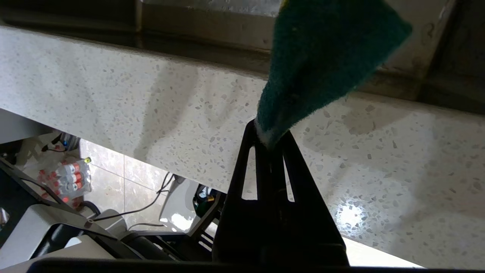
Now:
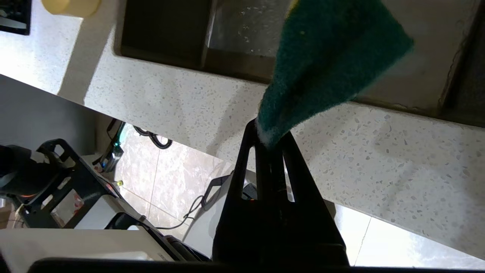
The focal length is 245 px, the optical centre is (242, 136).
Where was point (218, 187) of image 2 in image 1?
hidden
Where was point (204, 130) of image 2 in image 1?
[126, 129]
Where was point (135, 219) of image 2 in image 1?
[77, 228]
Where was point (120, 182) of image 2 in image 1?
[88, 159]
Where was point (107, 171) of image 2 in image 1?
[70, 149]
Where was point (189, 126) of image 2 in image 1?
[107, 124]
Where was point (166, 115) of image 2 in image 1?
[76, 109]
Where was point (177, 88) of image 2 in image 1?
[81, 71]
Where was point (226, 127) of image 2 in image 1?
[152, 124]
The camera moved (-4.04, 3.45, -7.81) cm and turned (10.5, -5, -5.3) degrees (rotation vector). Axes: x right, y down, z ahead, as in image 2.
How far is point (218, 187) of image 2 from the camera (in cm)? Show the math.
In image 1: hidden, so can't triangulate
Depth ≈ 108.0 cm
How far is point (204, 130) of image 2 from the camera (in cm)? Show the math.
In image 1: (126, 129)
Lens distortion: small
With the camera's turn undone = (126, 129) rotated by (-10.5, 5, 5.3) degrees = (149, 164)
Shift in x = 149 - 204 = -55 px
Pixels from centre = 149 - 242 = -93 px
Depth = (focal length × move right - pixels from centre × move ahead) / shift = (245 × (-4.04) - (-93) × (-7.81)) / (-55) = (-989.8 - 726.33) / (-55) = -1716.13 / (-55) = 31.2 cm
